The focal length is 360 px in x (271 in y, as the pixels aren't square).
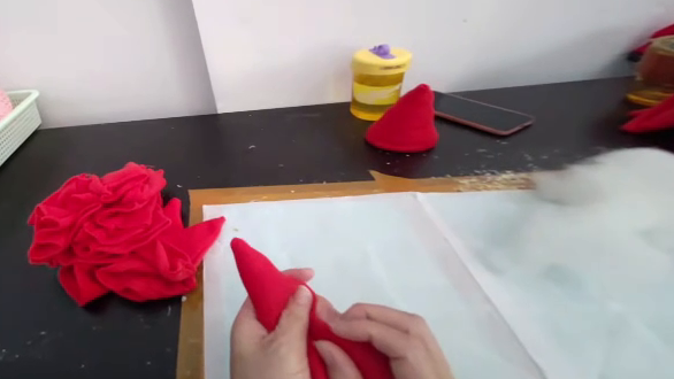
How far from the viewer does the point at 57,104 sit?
59.2 cm

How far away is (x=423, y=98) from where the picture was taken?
0.54 m

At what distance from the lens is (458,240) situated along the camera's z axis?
0.49 m

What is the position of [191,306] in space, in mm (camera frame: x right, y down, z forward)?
(-143, 159, 387)

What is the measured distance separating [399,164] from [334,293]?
0.26 m

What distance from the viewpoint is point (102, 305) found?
1.226ft

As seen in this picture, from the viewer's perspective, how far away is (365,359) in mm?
284

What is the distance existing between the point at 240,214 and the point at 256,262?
190 mm

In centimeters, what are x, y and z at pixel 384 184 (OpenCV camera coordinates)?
(5.7, -1.1, 55.7)

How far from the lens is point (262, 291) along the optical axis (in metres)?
0.30

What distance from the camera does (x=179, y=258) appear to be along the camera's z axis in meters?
0.38

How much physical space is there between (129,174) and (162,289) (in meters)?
0.16

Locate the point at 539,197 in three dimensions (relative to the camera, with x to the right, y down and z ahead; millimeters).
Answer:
(199, 0, 523)

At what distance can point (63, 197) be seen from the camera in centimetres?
34.7

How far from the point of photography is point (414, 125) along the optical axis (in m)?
0.58

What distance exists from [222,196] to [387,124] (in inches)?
10.90
